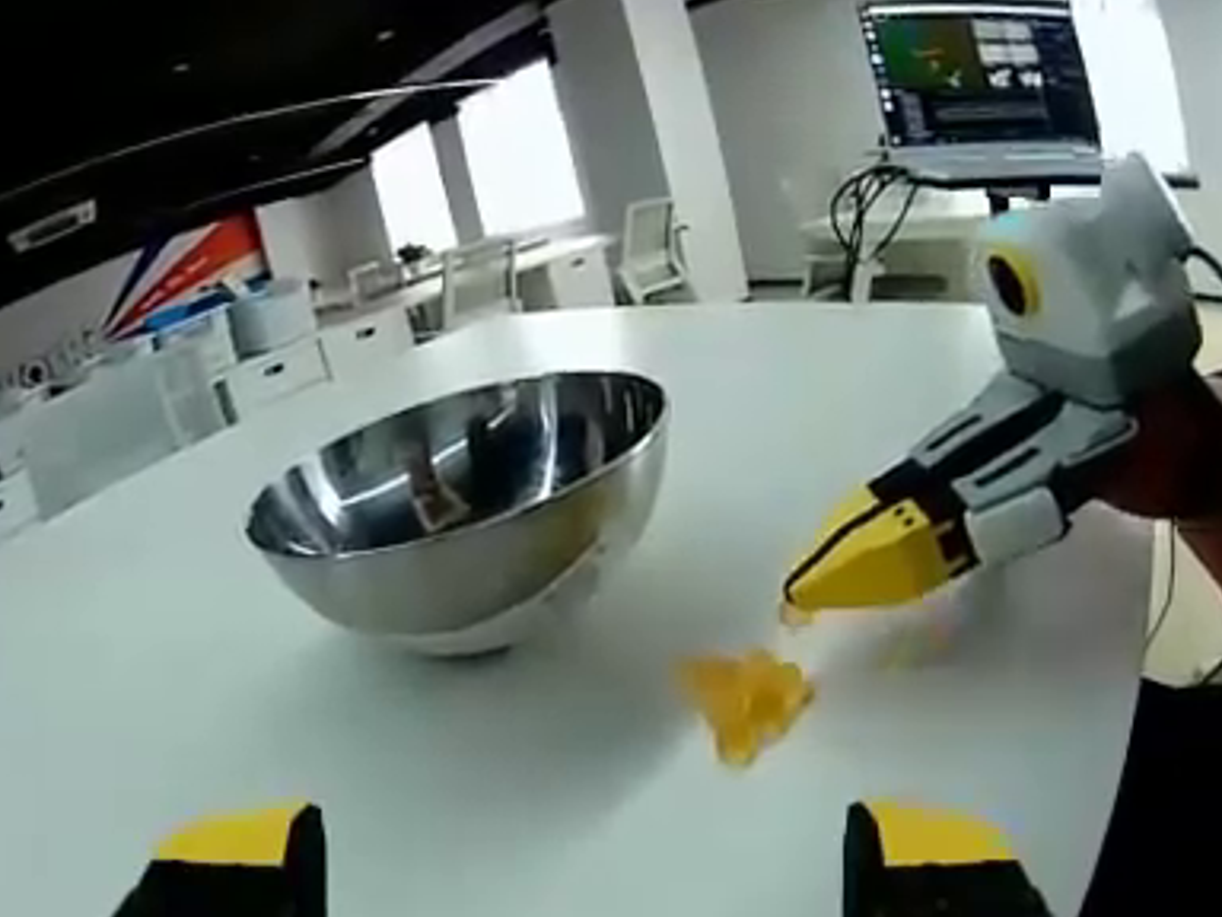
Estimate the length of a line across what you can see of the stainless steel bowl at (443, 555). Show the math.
Real span ~ 15.2 cm
Edge pixels: (285, 580), (659, 464)
Apparent span = sqrt((659 - 285)**2 + (580 - 464)**2) = 392 px
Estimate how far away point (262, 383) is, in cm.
232.1
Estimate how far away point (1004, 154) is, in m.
0.646
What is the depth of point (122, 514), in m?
0.749
